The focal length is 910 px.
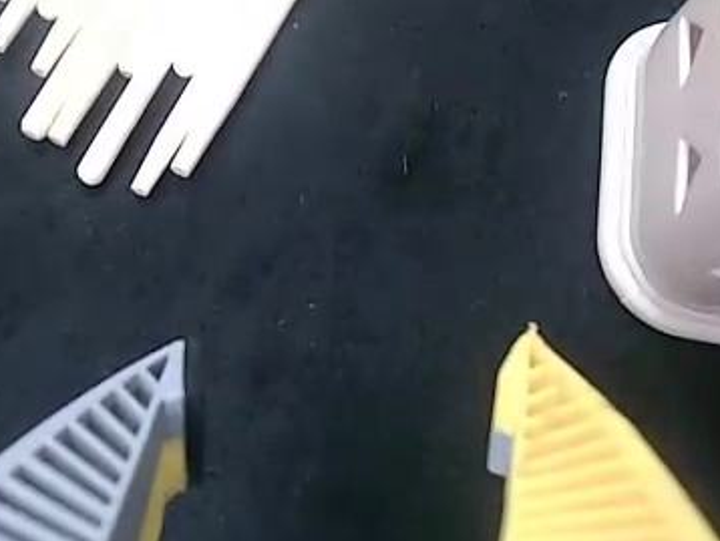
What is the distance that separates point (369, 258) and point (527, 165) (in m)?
0.041

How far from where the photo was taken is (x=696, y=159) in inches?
6.70

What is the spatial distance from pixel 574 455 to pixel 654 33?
5.03 inches

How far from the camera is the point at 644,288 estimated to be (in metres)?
0.192

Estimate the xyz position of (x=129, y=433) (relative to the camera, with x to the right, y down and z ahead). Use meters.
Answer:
(-0.027, 0.019, 0.106)

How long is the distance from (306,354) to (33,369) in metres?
0.053

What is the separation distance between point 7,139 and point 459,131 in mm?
96

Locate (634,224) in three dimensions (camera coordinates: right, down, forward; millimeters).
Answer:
(54, -10, 192)

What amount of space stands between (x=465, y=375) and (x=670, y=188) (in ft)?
0.171

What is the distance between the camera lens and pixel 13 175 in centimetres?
18.0

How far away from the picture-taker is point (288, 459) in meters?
0.177

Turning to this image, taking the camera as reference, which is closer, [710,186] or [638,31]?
[710,186]

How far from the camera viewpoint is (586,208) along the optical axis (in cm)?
20.1

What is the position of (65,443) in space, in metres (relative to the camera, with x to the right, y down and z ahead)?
(-0.034, 0.020, 0.103)

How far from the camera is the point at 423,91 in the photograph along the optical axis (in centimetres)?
20.1

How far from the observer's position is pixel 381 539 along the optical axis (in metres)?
0.177

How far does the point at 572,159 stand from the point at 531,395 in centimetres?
8.9

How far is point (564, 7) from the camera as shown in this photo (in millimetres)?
212

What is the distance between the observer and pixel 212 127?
0.619 feet
